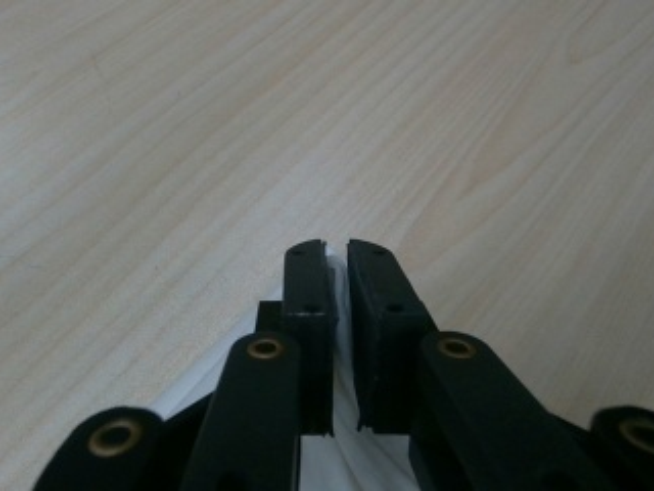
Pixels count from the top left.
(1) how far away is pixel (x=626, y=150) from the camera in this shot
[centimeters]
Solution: 20.3 cm
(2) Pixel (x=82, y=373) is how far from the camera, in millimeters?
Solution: 141 mm
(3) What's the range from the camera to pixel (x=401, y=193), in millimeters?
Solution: 181 mm
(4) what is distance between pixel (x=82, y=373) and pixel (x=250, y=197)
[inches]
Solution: 3.4 in
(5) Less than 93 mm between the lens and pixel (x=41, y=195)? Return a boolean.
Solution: false
